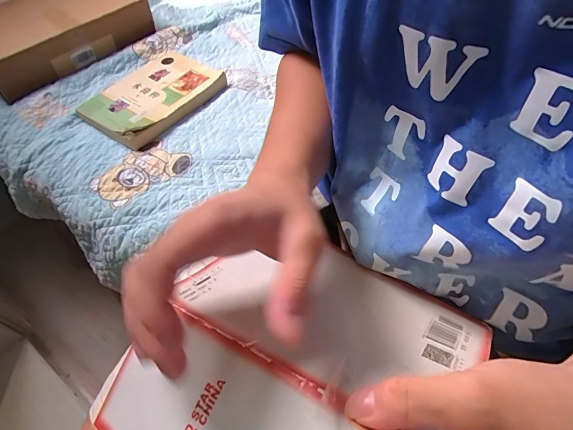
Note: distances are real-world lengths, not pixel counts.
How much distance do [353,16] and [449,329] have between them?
229 mm

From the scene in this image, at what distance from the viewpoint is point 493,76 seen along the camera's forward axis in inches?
7.72

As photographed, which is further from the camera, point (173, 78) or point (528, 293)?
point (173, 78)

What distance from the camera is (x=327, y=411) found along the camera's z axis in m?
0.186

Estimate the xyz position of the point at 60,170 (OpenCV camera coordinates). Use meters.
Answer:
(-0.372, -0.073, 0.567)

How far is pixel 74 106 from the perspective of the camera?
2.213 ft

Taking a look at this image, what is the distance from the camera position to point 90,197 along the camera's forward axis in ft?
1.775

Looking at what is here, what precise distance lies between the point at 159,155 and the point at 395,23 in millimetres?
465

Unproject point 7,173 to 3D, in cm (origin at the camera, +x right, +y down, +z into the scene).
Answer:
(-50.2, -7.6, 61.6)

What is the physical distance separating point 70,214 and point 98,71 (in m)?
0.351

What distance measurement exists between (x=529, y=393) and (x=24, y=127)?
0.790 meters

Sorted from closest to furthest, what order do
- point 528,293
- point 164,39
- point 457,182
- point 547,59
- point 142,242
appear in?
point 547,59 < point 457,182 < point 528,293 < point 142,242 < point 164,39

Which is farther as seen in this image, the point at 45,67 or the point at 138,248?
the point at 45,67

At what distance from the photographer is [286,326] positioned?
0.169 metres

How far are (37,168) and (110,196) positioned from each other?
163mm

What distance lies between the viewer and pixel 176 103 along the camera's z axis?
0.638 metres

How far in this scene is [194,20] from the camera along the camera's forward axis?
2.827 ft

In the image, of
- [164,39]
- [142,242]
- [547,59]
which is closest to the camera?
[547,59]

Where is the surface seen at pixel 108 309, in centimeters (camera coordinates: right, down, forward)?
(-44.7, 23.8, 87.0)

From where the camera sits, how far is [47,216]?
63.9 centimetres

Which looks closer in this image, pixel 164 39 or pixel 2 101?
pixel 2 101

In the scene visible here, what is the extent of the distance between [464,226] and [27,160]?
2.213 ft

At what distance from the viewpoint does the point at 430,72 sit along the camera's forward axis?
0.213 meters
